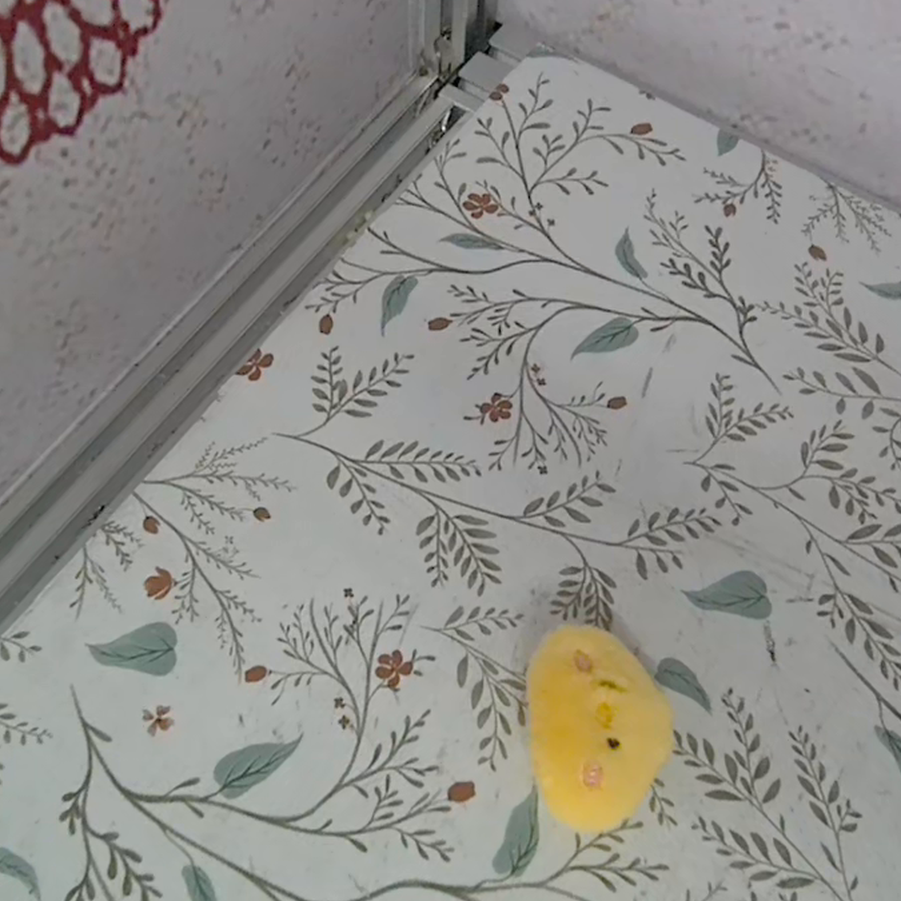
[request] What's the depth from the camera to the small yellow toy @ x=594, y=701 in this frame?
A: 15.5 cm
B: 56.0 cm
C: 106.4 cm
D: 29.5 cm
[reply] D
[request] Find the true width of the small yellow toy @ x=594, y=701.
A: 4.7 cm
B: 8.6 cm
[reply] A
